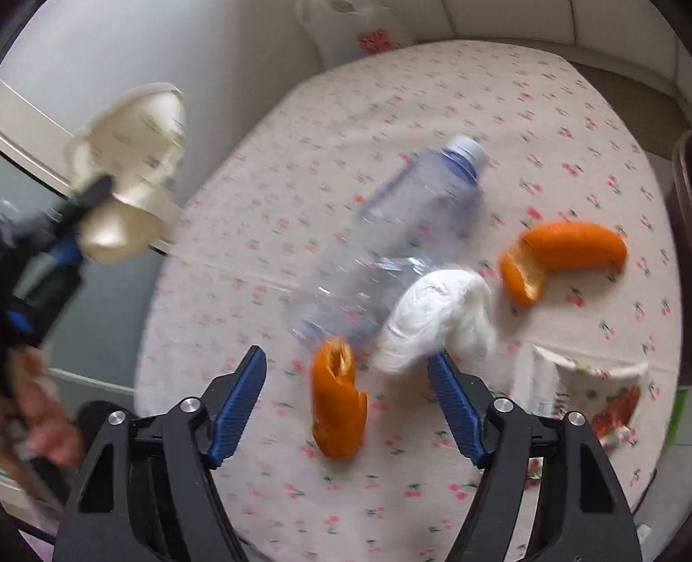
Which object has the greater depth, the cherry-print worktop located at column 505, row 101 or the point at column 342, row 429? the cherry-print worktop located at column 505, row 101
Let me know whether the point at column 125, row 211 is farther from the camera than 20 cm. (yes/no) no
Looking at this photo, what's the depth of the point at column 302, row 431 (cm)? 19 cm
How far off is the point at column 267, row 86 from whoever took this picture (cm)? 57 cm
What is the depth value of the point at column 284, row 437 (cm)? 19 cm
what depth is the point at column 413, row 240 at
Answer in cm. 20 cm
